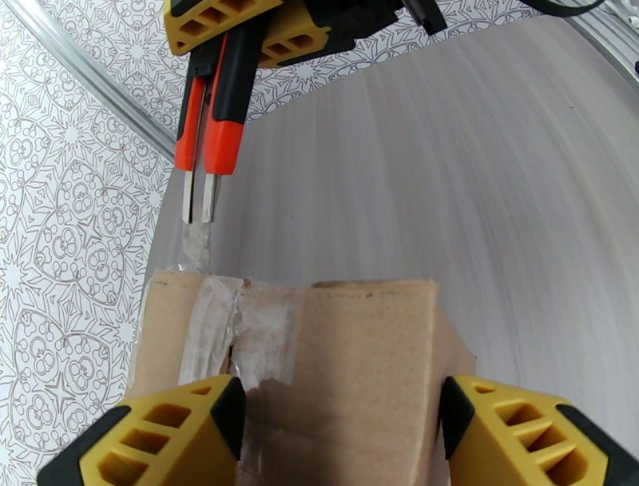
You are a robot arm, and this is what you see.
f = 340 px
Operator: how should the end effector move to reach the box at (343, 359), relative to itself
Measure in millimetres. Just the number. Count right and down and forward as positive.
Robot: [-1, -15, 3]
